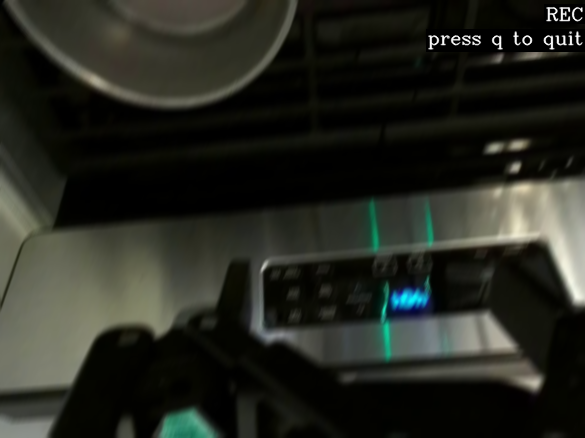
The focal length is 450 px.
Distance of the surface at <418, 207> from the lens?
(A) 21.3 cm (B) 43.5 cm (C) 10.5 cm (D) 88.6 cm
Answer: B
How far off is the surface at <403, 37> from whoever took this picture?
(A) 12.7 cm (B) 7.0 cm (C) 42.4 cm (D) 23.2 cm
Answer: C
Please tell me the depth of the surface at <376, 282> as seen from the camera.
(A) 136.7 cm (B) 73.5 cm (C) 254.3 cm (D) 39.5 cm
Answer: D
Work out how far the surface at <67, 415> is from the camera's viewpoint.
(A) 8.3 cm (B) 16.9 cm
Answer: A
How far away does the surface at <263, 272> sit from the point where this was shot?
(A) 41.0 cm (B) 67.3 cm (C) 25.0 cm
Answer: A
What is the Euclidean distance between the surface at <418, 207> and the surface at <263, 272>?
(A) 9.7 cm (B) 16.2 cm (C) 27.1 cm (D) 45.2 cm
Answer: B
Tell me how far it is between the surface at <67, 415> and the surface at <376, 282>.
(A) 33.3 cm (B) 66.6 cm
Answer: A
